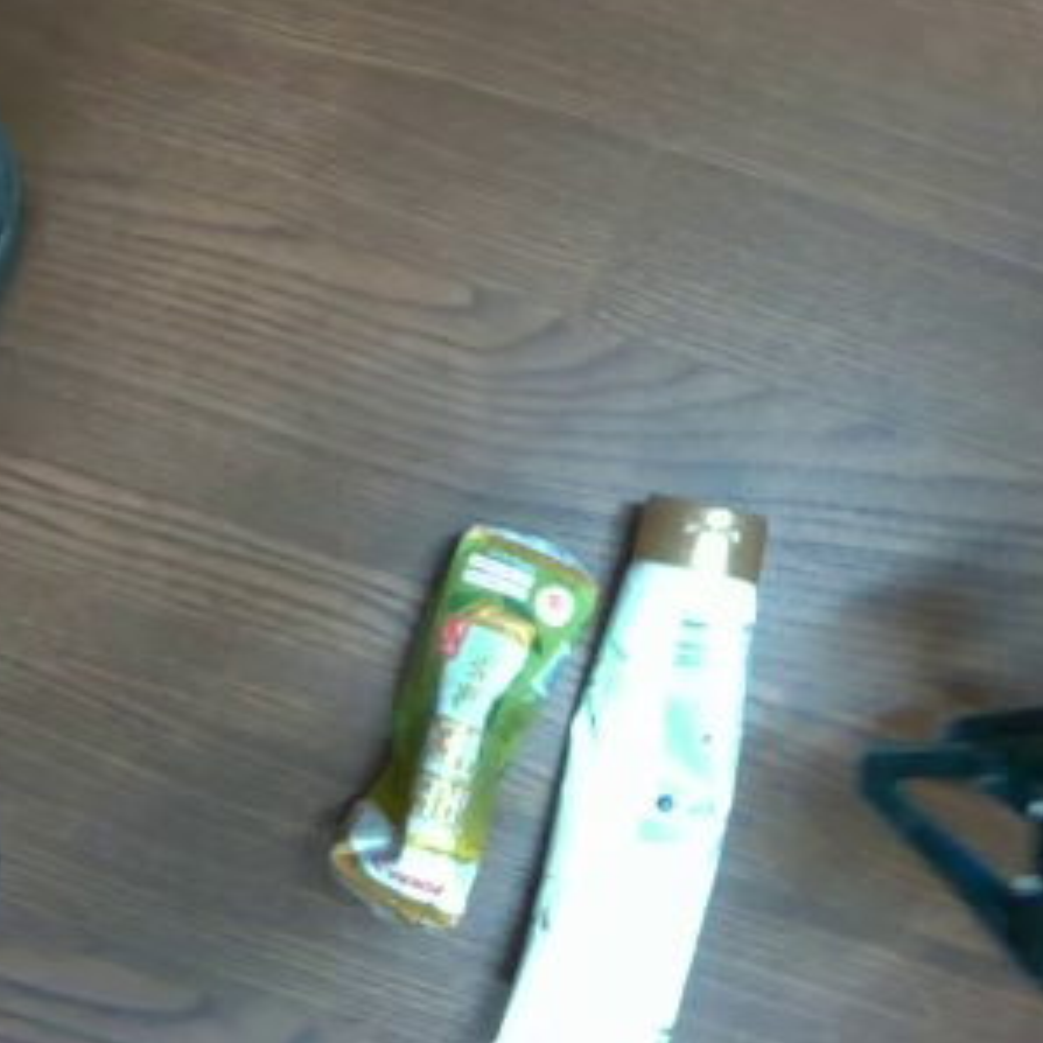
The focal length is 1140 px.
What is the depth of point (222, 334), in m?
0.457
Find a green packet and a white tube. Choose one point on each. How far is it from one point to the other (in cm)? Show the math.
Green packet: at (516, 596), depth ≈ 40.1 cm
White tube: at (649, 778), depth ≈ 40.6 cm
Difference in the image plane ≈ 8.1 cm
Depth difference = 40.6 - 40.1 = 0.5 cm
Total distance = √(difference in the image plane² + depth difference²) = √(8.1² + 0.5²) = 8.1 cm
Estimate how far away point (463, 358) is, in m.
0.466
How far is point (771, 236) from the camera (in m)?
0.494
